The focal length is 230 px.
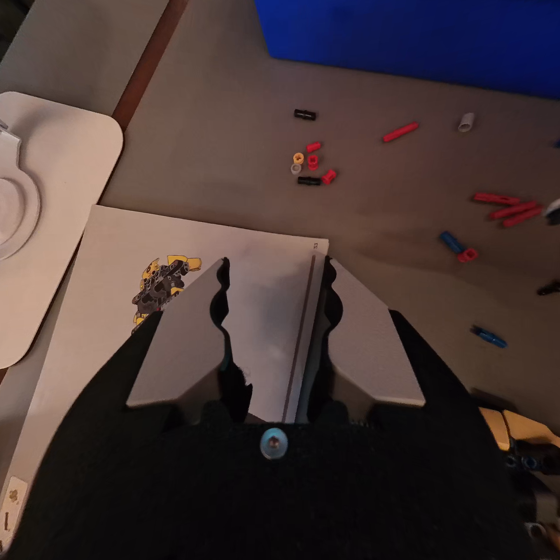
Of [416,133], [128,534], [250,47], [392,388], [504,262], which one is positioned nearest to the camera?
[128,534]

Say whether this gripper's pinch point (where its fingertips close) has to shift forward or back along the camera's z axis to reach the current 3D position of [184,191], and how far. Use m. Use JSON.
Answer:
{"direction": "forward", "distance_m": 0.033}

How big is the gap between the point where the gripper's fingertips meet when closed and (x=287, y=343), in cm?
5.6

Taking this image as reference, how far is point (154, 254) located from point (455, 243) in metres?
0.207

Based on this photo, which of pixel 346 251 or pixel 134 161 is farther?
pixel 134 161

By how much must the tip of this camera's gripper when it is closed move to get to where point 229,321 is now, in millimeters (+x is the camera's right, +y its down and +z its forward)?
(-35, 43, 10)

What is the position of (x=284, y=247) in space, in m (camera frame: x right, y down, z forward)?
(0.003, -0.023, 0.165)

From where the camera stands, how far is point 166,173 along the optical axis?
0.190 metres

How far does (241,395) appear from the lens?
0.154m

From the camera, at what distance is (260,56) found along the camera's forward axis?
0.193 meters

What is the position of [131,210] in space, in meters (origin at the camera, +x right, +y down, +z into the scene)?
(-0.120, -0.056, 0.190)

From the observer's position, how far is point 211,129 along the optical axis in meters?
0.190

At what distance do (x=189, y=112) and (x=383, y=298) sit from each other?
0.212 m

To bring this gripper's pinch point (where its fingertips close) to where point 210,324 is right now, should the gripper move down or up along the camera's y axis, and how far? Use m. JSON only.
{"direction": "down", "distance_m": 0.031}

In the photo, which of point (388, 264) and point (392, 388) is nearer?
point (392, 388)

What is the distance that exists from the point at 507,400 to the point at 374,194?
14.6 centimetres

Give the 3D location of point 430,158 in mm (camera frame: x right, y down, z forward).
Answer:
(102, -83, 160)

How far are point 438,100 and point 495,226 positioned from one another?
0.097m

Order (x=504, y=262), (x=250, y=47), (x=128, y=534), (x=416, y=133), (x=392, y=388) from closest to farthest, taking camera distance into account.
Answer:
(x=128, y=534) → (x=392, y=388) → (x=504, y=262) → (x=416, y=133) → (x=250, y=47)

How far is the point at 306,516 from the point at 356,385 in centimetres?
3.2

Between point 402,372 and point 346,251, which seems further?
point 346,251

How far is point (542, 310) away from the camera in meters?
0.137

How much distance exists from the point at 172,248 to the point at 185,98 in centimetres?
13.1

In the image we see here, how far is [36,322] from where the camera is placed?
0.184 m

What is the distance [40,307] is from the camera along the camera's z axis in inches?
7.31

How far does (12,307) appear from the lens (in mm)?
189

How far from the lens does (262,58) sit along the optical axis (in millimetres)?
192
